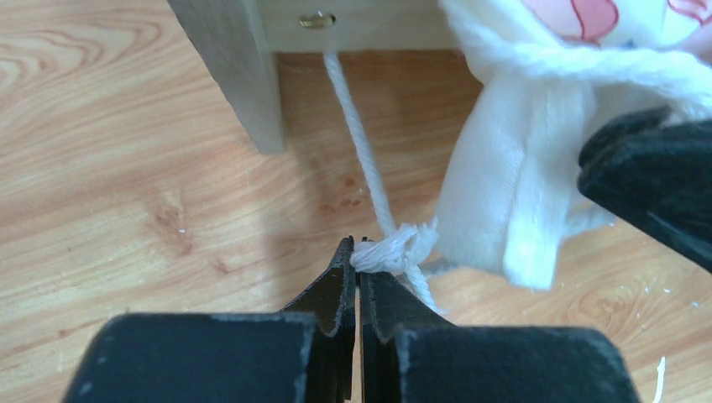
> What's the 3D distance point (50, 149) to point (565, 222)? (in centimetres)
Somewhere around 21.8 centimetres.
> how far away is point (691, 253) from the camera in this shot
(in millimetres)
Looks like 65 millimetres.
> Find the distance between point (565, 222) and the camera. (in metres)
Around 0.083 metres.
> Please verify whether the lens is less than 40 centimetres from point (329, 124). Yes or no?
yes
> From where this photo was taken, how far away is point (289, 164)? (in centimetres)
About 18.9 centimetres.
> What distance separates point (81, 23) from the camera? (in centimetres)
I'd estimate 17.8 centimetres.
